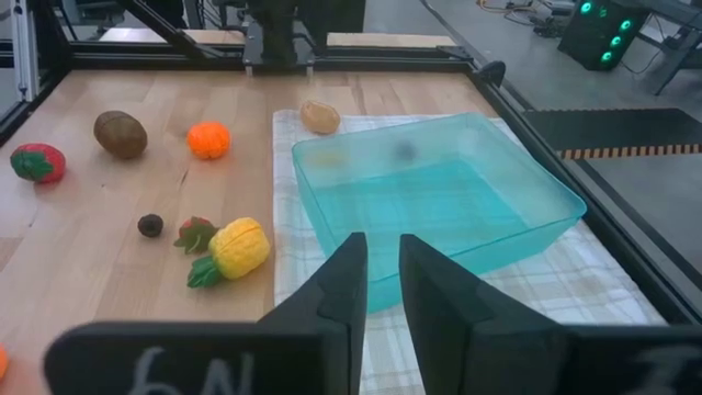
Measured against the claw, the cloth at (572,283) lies right.
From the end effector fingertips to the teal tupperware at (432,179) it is 36.9 centimetres.
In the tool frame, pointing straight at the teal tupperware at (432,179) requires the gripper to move down.
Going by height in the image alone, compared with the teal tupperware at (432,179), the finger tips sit lower.
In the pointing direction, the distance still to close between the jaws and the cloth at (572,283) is 20.9 centimetres.
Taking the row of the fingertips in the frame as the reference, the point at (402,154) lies above it.
